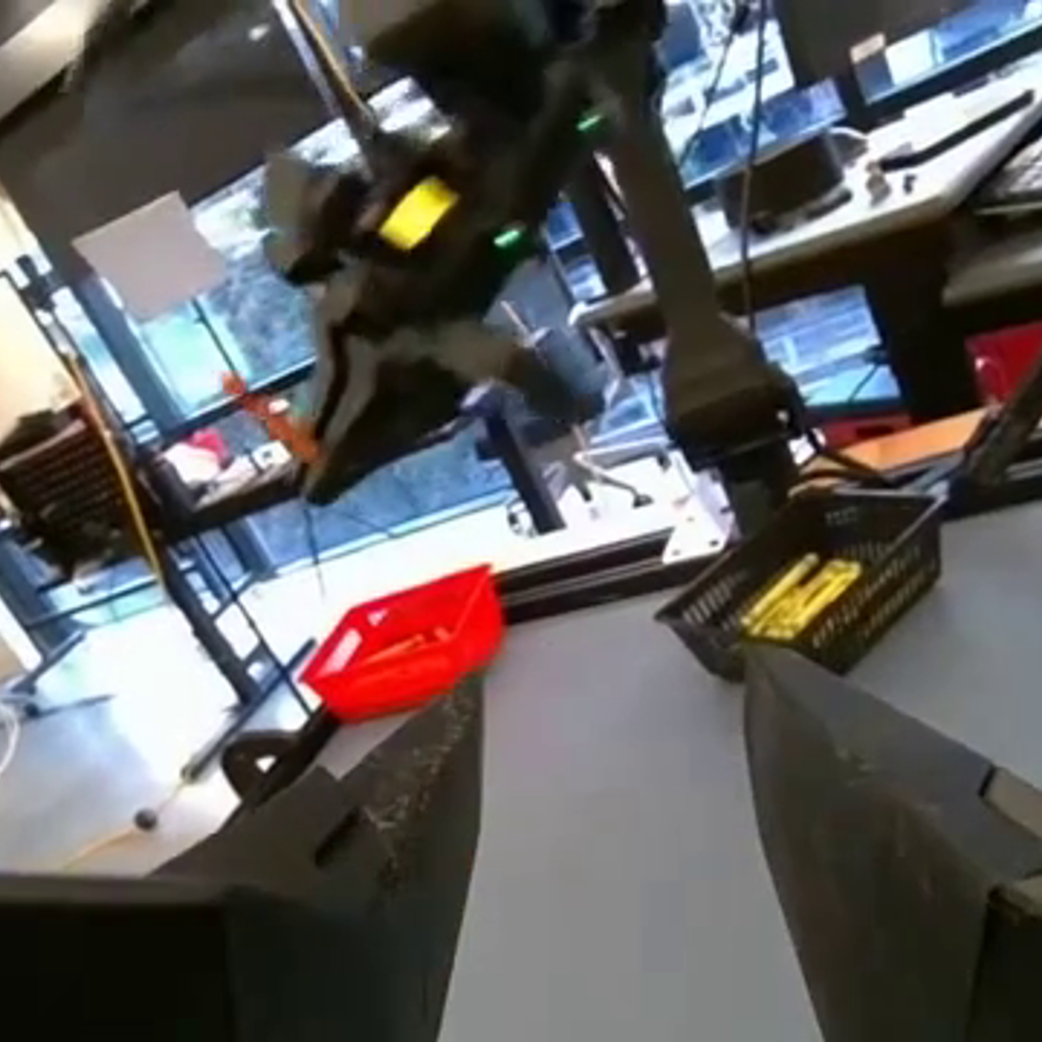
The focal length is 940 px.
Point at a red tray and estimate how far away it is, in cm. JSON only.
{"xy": [406, 664], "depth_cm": 72.5}
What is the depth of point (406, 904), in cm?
6.9
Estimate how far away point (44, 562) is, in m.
2.663
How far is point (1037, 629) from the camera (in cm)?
49.6
